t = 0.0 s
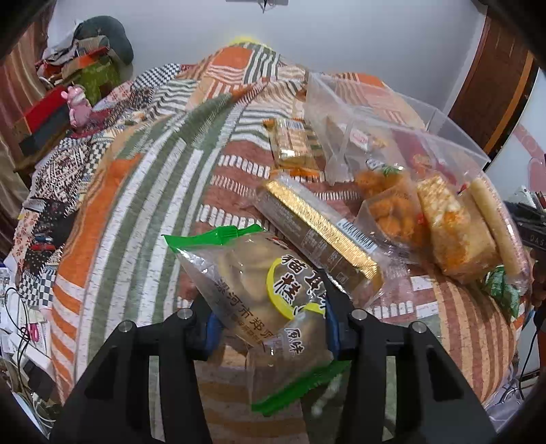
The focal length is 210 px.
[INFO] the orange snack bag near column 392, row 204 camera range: 14.5 centimetres
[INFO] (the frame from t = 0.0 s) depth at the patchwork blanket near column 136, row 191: 15.8 centimetres
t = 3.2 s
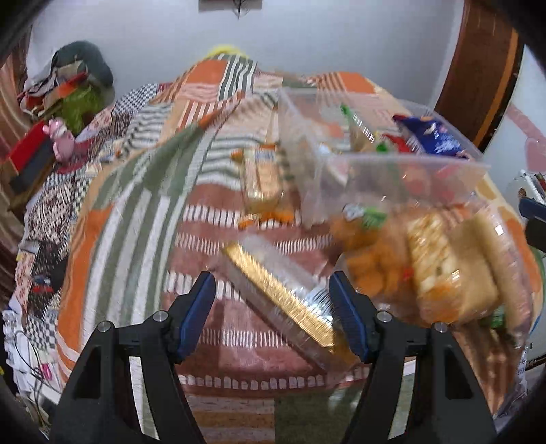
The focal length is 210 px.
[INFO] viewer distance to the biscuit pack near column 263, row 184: 19.8 centimetres
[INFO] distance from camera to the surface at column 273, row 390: 10.7 centimetres
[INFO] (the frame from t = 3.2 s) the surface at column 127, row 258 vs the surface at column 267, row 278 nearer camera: The surface at column 267, row 278
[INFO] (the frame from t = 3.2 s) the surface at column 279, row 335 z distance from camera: 13.2 centimetres
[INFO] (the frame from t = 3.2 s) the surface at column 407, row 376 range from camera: 9.2 centimetres
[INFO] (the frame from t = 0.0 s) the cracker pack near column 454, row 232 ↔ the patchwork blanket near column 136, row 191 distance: 25.4 centimetres
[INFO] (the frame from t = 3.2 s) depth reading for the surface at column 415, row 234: 12.2 centimetres
